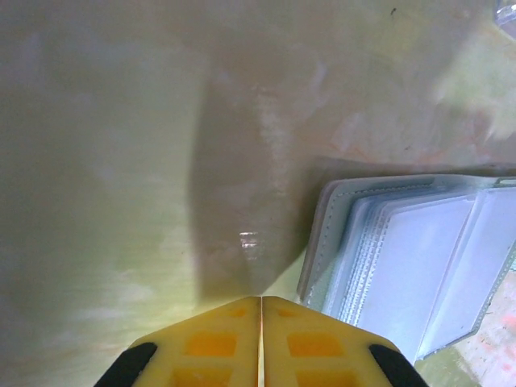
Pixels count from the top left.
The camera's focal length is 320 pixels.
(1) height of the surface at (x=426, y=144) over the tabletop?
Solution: 0.0 cm.
